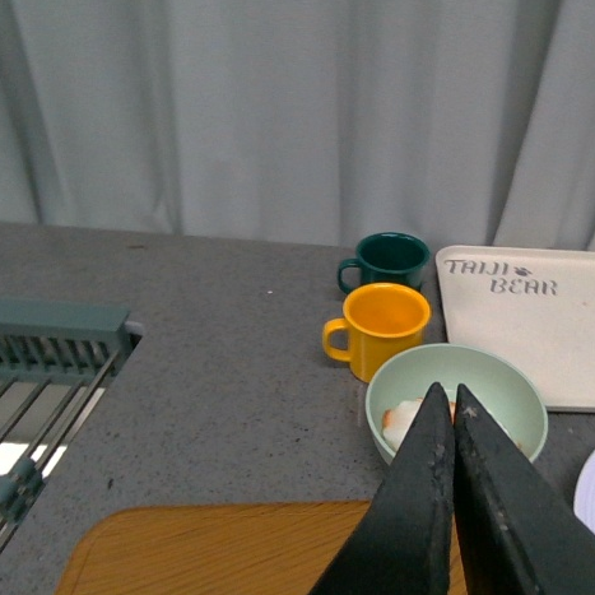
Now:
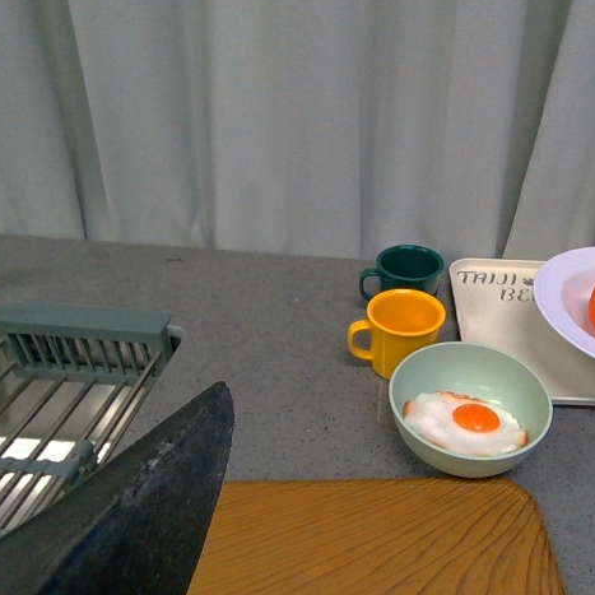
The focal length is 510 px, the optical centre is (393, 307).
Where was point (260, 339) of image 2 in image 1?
[228, 337]
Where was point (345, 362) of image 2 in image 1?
[321, 363]
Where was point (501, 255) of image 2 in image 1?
[492, 242]
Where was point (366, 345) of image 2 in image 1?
[343, 346]
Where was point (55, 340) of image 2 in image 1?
[1, 338]
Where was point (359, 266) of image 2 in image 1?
[339, 255]
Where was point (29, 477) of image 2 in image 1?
out of view
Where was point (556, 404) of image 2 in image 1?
[550, 411]
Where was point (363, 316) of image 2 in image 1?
[340, 314]
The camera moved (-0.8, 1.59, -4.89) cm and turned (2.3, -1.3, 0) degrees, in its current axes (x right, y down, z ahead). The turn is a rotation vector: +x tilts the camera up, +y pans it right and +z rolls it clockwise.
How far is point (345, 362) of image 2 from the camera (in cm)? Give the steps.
Same point in image 1: (321, 363)
Lens distortion: small
With the camera's turn undone = (321, 363) rotated by (-2.3, 1.3, 0) degrees = (332, 384)
Parallax in y = 384 - 362 = 22 px
Pixels from centre = 384 - 307 = 77 px
Depth = (focal length * move down - pixels from centre * move ahead) / parallax = (510 * 1.59 - 77 * (-4.89)) / 22 = (810.9 - (-376.53)) / 22 = 1187.43 / 22 = 54.0 cm
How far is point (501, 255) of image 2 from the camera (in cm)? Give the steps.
Same point in image 1: (492, 242)
Lens distortion: small
With the camera's turn undone = (492, 242) rotated by (-2.3, 1.3, 0) degrees = (504, 262)
Parallax in y = 262 - 255 = 7 px, too small to triangulate
Depth ≈ 72.8 cm
